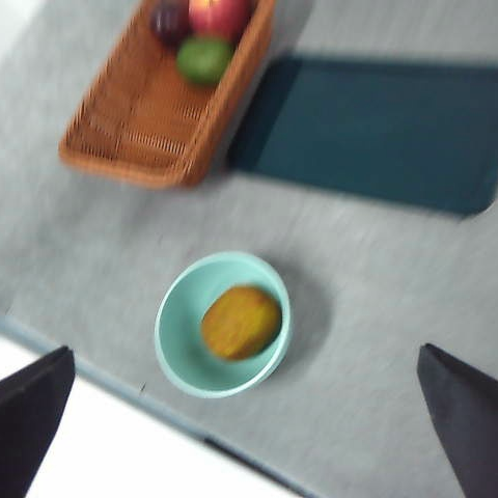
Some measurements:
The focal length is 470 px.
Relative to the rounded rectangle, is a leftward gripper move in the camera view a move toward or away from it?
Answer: away from
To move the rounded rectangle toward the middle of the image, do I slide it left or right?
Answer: left
